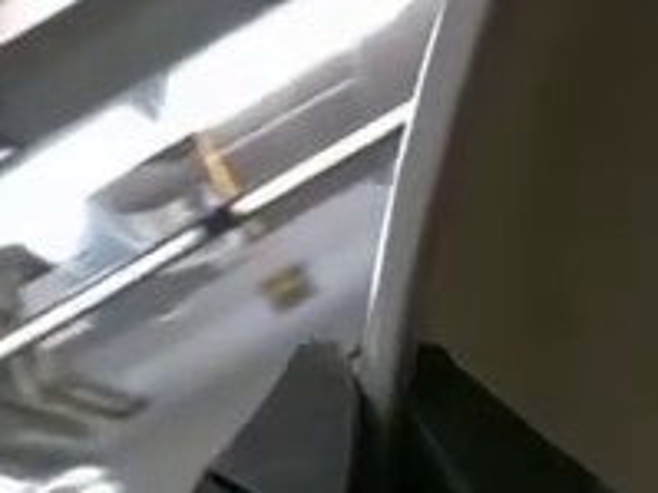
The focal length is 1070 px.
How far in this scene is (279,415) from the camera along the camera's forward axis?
0.088 metres

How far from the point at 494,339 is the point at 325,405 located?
4.3 cm

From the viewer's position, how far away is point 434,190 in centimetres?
9.3

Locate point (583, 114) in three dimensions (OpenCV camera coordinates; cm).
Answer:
(3.0, -1.6, 13.0)

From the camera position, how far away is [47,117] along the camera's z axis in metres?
3.108

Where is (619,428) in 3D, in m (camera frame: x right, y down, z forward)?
(0.039, 0.025, 0.149)

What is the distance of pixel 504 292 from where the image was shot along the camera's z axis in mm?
127

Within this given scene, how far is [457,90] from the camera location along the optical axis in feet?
0.299

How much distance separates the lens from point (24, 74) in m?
3.138

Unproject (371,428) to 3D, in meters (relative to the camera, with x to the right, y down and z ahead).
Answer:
(0.003, 0.015, 0.089)

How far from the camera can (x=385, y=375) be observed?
95 millimetres

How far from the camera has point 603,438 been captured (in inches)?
5.75

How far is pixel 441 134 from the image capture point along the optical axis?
0.301ft
